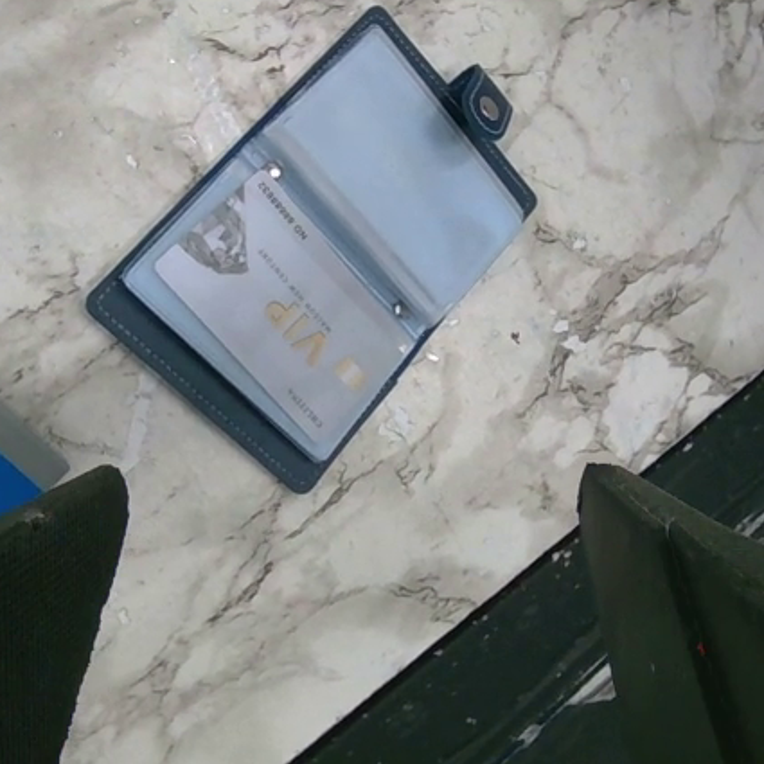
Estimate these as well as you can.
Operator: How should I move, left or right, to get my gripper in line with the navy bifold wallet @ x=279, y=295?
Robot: left
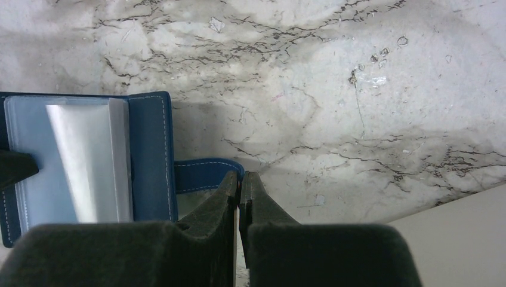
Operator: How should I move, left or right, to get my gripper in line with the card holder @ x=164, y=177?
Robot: left
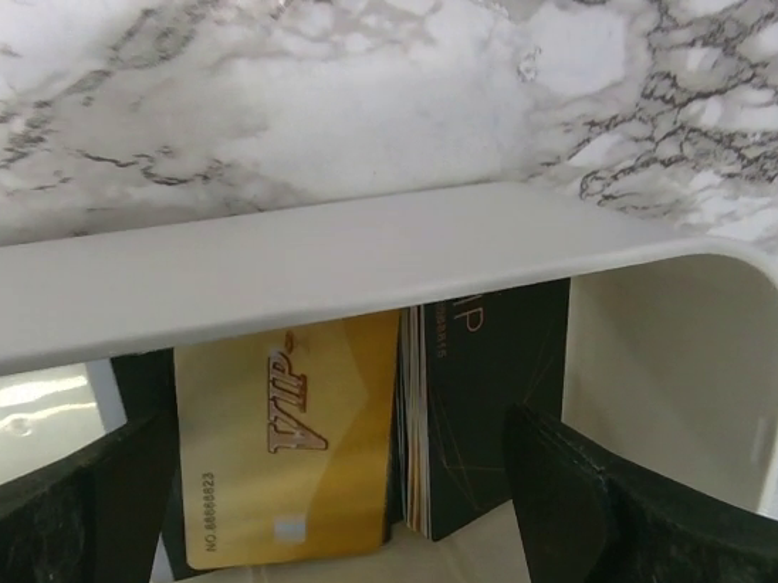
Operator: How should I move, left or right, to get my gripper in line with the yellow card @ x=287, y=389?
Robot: left
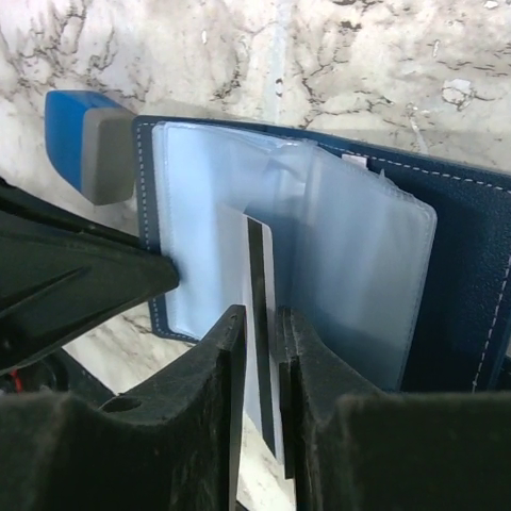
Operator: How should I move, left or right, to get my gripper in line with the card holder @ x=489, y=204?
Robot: right
